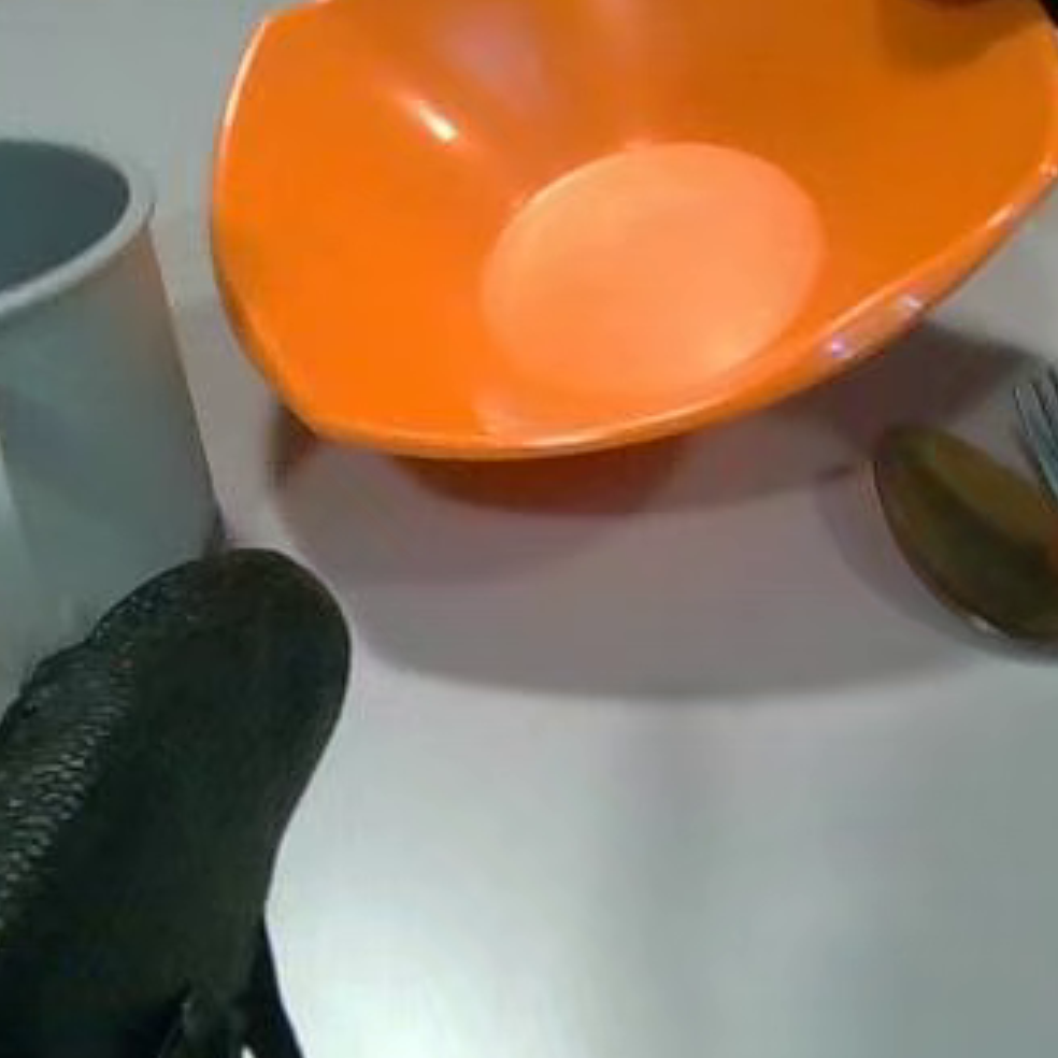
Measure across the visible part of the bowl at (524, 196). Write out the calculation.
Physical span ≈ 18.7 cm
Edge pixels: (228, 304), (1040, 9)
Apparent span = √((1040 - 228)² + (304 - 9)²) = 864 px
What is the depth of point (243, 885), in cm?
8.0
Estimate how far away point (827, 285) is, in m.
0.312
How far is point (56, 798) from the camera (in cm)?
6.5
